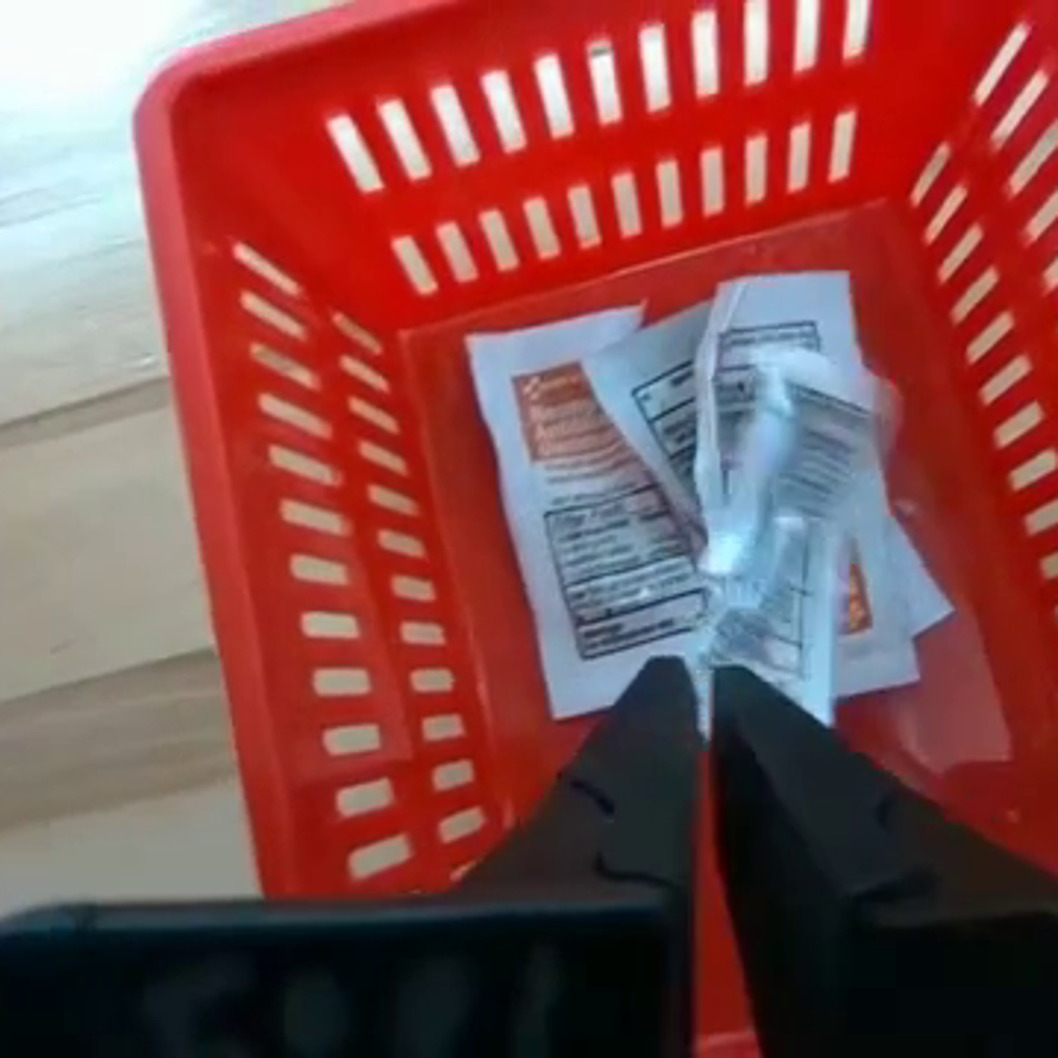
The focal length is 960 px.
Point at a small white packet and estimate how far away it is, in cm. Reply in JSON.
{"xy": [598, 530], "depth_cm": 15.2}
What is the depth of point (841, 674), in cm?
14.7
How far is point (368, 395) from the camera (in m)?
0.145
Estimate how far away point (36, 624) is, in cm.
16.7
